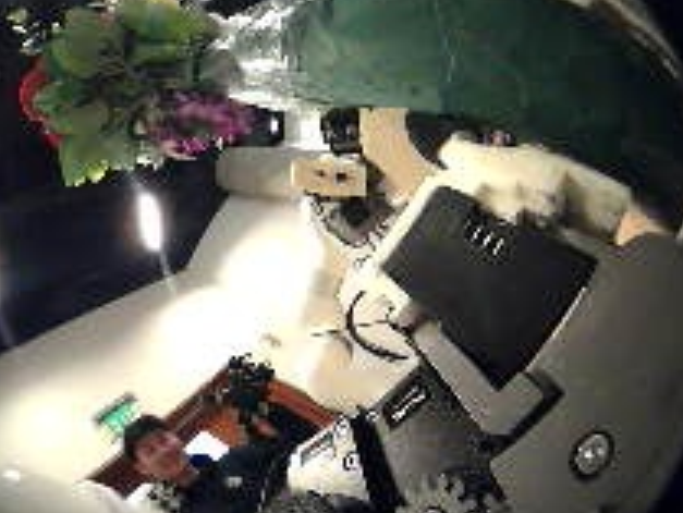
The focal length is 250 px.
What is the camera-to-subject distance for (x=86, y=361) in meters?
1.530

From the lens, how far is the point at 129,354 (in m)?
1.829

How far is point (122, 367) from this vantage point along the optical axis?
1.677 meters

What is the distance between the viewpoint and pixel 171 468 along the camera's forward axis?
0.642 meters

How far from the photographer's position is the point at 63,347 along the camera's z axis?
1494 millimetres

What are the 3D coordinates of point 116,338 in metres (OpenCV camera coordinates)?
(-2.436, 0.948, 1.919)

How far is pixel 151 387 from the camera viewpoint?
1.649 meters

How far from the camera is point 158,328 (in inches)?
88.34

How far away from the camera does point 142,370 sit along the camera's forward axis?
1.742 metres

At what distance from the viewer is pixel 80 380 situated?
52.34 inches
